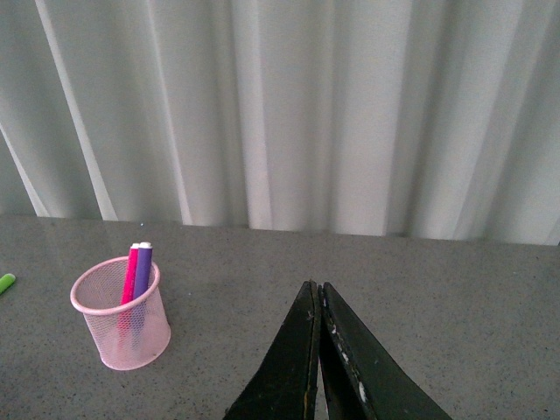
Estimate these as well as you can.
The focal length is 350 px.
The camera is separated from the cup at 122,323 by thirty-five centimetres.
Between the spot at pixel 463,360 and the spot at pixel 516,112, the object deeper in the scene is the spot at pixel 516,112.
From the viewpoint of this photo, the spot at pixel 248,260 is fifty-eight centimetres away.
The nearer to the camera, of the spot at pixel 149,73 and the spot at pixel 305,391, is the spot at pixel 305,391.
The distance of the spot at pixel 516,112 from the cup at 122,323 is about sixty centimetres.
